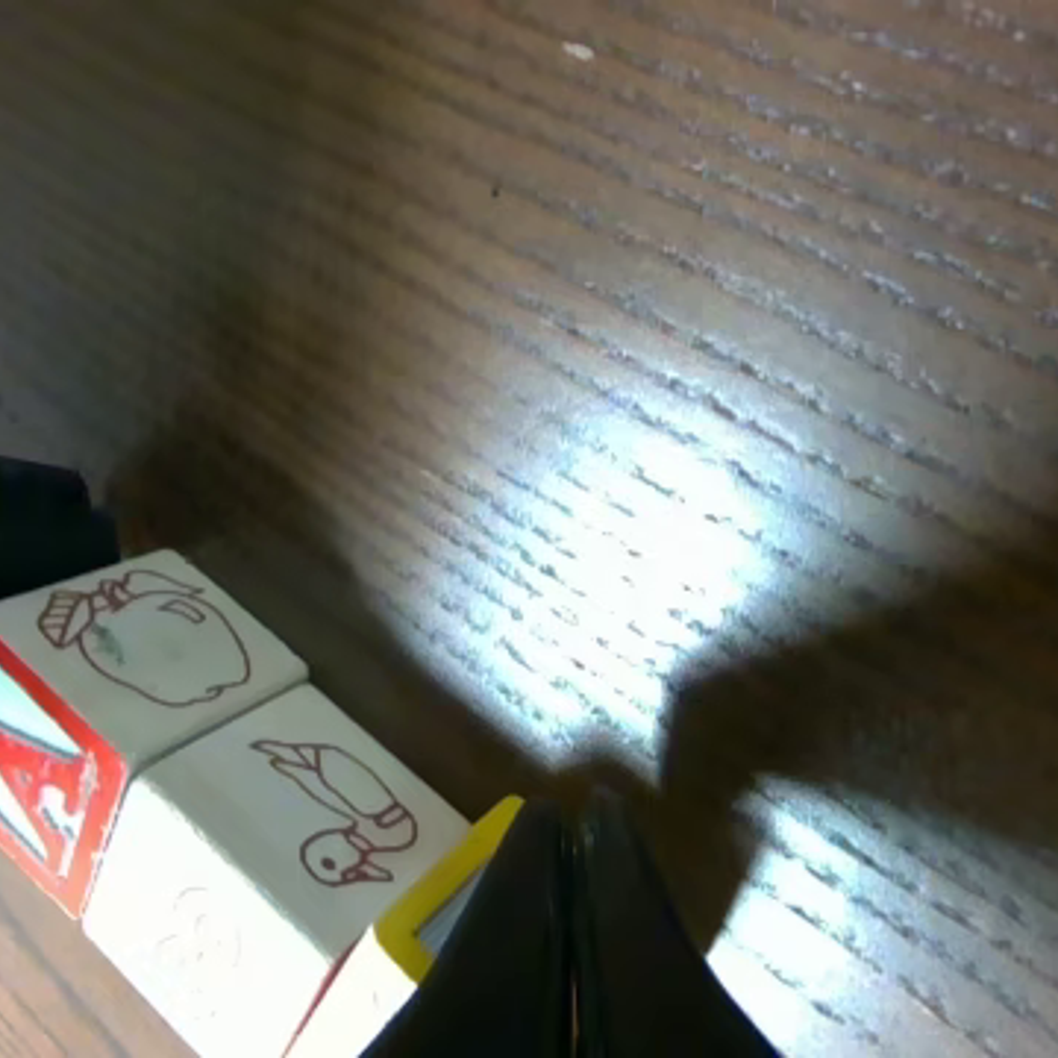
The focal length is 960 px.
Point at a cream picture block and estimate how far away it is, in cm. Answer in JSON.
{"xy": [283, 827], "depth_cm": 10.6}
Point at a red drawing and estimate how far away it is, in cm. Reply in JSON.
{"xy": [321, 768], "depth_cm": 11.6}
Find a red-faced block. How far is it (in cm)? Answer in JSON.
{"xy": [121, 659], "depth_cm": 11.4}
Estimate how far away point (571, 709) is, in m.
0.110
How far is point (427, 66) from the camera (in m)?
0.101
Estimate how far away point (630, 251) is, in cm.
9.5
